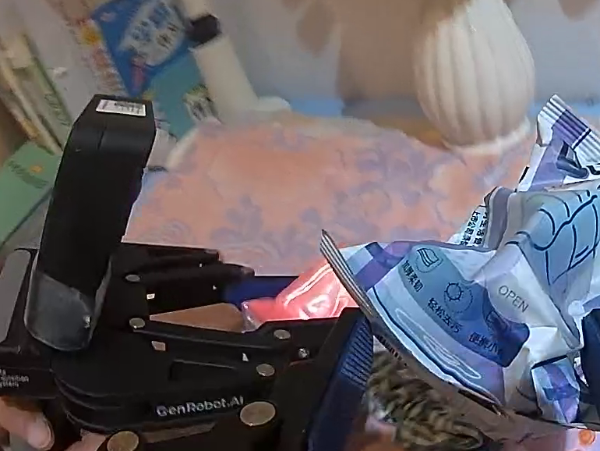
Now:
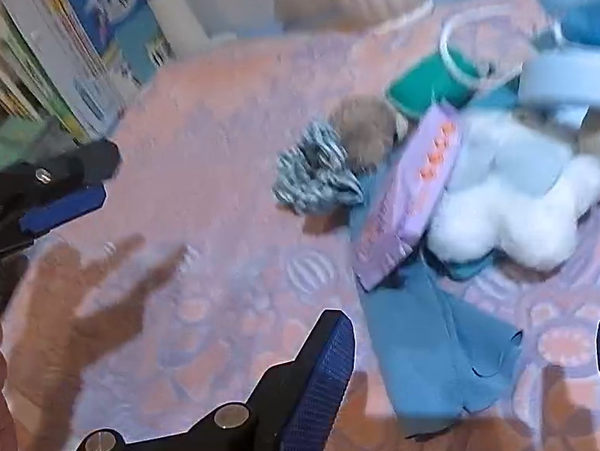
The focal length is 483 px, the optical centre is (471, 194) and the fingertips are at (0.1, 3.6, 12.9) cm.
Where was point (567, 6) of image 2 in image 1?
out of view
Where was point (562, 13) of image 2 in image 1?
out of view
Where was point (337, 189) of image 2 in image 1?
[453, 436]
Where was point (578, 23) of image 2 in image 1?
out of view
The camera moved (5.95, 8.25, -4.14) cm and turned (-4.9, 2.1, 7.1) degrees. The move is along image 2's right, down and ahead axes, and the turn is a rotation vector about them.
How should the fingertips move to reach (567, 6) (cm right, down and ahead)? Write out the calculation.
Match in image 1: out of view, so can't triangulate
Depth ≈ 19.7 cm
Right of the camera ≈ 4.2 cm
Down from the camera ≈ -8.2 cm
From the fingertips = (right, down, depth) - fingertips = (4.2, -8.2, 19.7) - (0.1, 3.6, 12.9) = (4.1, -11.8, 6.8) cm
Would closing now pinch that exact spot? no
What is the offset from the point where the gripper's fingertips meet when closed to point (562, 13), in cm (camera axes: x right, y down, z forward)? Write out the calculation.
Match in image 1: out of view, so can't triangulate
Depth ≈ 20.0 cm
Right of the camera ≈ 4.1 cm
Down from the camera ≈ -8.0 cm
From the fingertips = (right, down, depth) - fingertips = (4.1, -8.0, 20.0) - (0.1, 3.6, 12.9) = (4.0, -11.6, 7.1) cm
Would closing now pinch that exact spot? no
